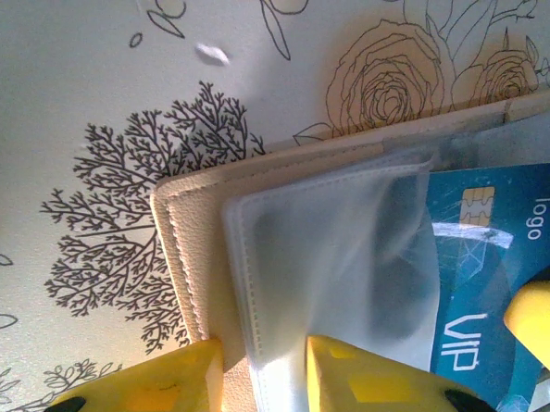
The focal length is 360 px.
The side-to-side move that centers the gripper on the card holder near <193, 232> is 1.6 centimetres left.
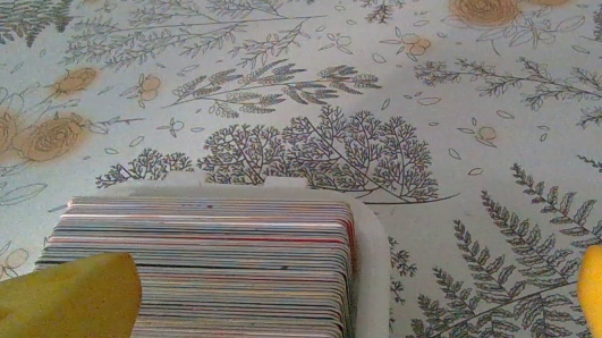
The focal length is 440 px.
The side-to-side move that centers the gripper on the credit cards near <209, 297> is 3.7 centimetres left.
